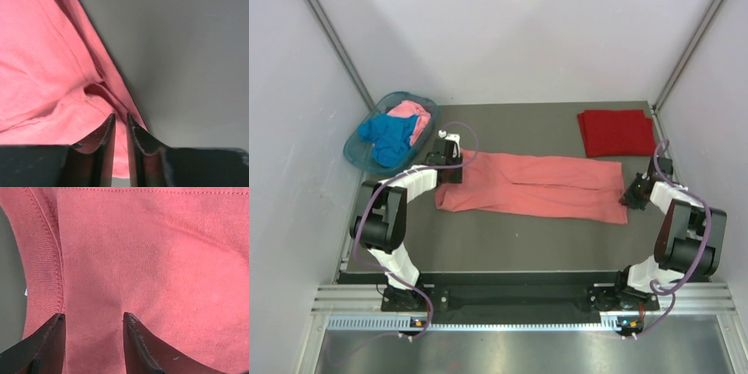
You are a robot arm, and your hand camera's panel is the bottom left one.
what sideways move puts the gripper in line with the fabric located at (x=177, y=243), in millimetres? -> right 48 millimetres
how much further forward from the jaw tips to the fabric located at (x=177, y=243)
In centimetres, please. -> ~3.6 centimetres
